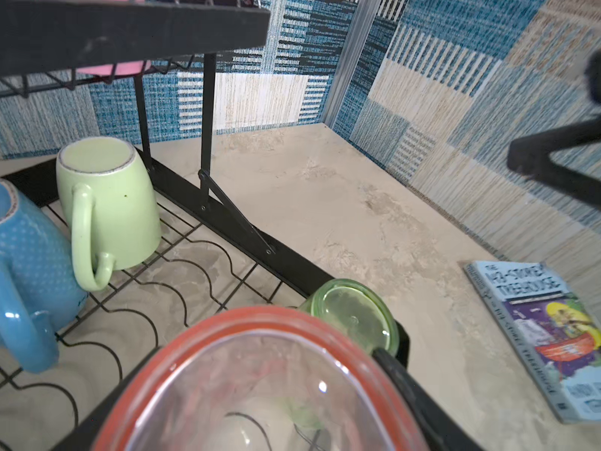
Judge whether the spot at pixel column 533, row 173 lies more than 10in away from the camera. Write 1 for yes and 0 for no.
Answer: 0
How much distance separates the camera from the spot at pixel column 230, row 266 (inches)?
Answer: 11.6in
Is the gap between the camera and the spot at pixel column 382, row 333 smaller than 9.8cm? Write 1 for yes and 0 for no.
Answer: 0
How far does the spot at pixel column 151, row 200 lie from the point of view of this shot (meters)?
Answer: 0.225m
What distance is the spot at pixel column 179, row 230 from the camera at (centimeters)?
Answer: 30.2cm
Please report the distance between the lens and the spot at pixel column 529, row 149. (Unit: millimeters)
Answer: 147mm
